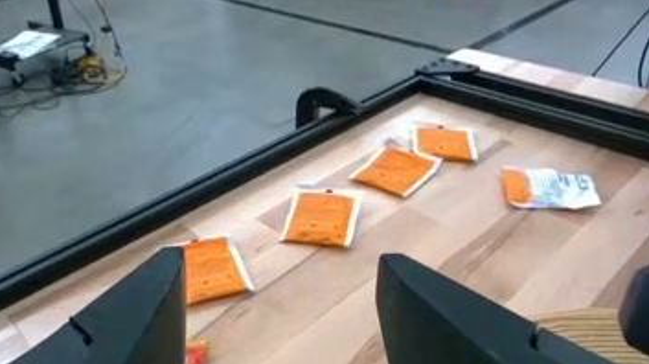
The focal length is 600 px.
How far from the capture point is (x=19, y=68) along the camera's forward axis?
301.7cm

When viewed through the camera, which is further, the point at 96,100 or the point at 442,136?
the point at 96,100

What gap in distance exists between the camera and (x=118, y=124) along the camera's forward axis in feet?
8.388

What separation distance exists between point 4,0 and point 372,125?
14.040 feet

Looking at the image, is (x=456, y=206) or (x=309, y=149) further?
(x=309, y=149)

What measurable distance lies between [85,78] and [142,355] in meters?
3.275

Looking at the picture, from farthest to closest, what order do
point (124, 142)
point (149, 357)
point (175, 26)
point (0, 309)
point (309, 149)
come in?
1. point (175, 26)
2. point (124, 142)
3. point (309, 149)
4. point (0, 309)
5. point (149, 357)

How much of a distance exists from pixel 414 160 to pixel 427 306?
56.2cm

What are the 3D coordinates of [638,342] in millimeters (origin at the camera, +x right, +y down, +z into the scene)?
(103, 53, 215)

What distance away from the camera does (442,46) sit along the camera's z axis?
326.1 cm

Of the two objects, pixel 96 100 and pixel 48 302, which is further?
pixel 96 100

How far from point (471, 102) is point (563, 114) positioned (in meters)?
0.104

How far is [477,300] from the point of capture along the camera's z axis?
89 mm

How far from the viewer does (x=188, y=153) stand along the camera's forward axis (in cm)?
232.9

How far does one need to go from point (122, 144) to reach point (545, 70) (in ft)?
6.353

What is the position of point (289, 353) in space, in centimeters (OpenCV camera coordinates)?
(-2.6, 12.1, 42.4)

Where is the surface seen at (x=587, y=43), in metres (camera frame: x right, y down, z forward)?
(1.327, -0.714, 3.257)

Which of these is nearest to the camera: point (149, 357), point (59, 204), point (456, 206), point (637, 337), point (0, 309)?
point (149, 357)

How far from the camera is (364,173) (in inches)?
24.48

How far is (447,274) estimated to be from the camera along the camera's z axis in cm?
49.8

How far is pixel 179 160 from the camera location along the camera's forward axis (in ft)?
7.461

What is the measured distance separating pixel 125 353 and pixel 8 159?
8.539 feet

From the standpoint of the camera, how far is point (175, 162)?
2.260 m
